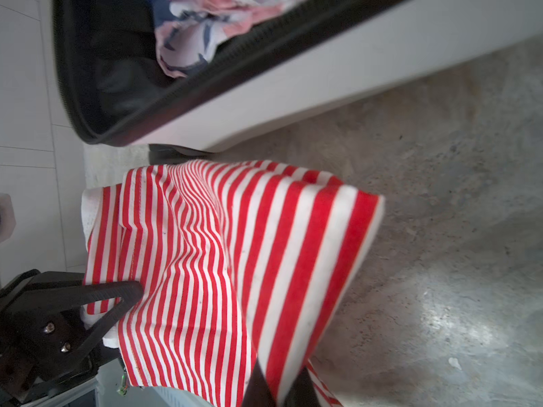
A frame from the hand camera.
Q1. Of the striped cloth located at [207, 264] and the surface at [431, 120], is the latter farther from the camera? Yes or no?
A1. no

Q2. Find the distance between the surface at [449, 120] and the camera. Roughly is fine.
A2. ~136 mm

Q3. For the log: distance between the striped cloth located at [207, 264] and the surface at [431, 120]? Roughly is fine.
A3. ~186 mm

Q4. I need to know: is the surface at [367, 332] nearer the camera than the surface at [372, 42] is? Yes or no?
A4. no

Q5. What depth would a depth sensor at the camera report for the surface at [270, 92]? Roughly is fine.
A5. ~110 mm

